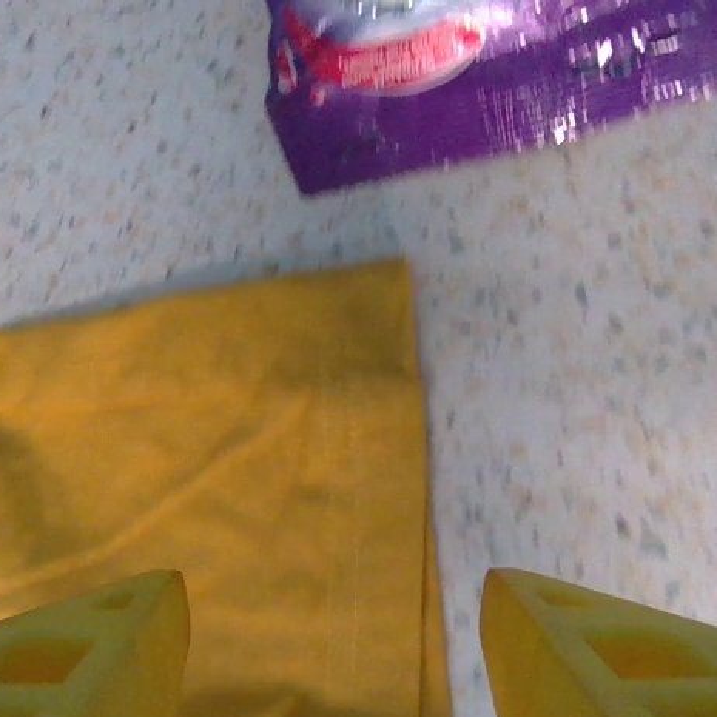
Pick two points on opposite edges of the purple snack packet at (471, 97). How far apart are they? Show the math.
Physical size ≈ 8.5 cm
Edges: (267, 97), (713, 97)
Size in the image = 713 − 267 = 446 px
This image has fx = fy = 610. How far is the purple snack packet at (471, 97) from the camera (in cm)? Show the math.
Depth = focal length × physical size / size in the image = 610 × 8.5 / 446 = 11.6 cm
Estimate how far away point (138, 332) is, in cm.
15.1
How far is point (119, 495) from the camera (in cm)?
15.7
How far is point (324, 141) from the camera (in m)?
0.124
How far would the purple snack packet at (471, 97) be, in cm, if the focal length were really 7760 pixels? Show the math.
Depth = focal length × physical size / size in the image = 7760 × 8.5 / 446 = 147.9 cm
